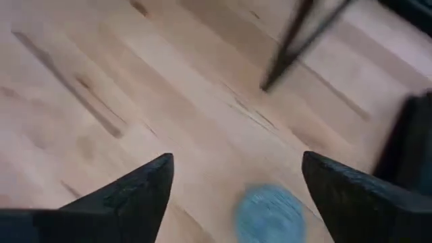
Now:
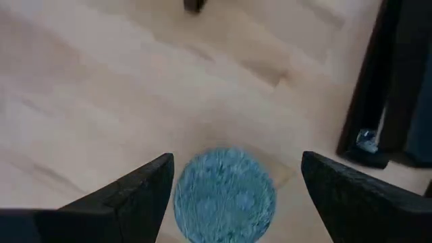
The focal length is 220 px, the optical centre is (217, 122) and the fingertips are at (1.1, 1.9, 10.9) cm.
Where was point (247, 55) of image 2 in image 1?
[295, 124]
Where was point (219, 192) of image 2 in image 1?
[261, 220]
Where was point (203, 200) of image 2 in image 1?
[248, 226]
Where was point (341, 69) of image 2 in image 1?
[363, 149]
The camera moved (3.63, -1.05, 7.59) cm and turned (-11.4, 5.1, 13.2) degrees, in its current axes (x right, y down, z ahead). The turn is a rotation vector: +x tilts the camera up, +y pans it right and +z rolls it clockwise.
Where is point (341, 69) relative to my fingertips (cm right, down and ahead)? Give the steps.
In image 1: (363, 149)
Lens distortion: small
With the camera's turn undone = (363, 149) rotated by (11.4, -5.1, -13.2) degrees = (335, 75)
Disparity in x = 335 − 341 = -6 px, too small to triangulate
Depth ≈ 17.7 cm
Right of the camera = (x − centre x) × depth / focal length = (341 − 217) × 17.7 / 220 = 10.0 cm
Down from the camera = (y − centre y) × depth / focal length = (69 − 122) × 17.7 / 220 = -4.3 cm
From the fingertips = (right, down, depth) − fingertips = (10.0, -4.3, 17.7) − (1.1, 1.9, 10.9) = (8.9, -6.2, 6.8) cm
Would the fingertips close on that exact spot? no
